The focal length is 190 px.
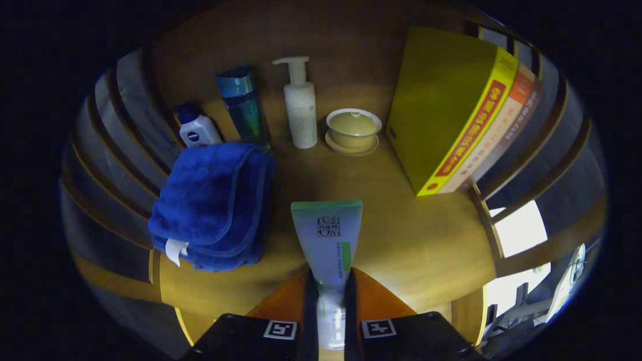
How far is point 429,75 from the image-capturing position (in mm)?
162

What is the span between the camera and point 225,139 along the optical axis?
1.165ft

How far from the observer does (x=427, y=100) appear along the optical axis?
0.187 metres

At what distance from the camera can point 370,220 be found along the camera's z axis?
0.790 ft

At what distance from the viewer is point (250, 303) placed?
161 millimetres

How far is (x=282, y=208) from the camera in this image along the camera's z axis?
0.839 feet
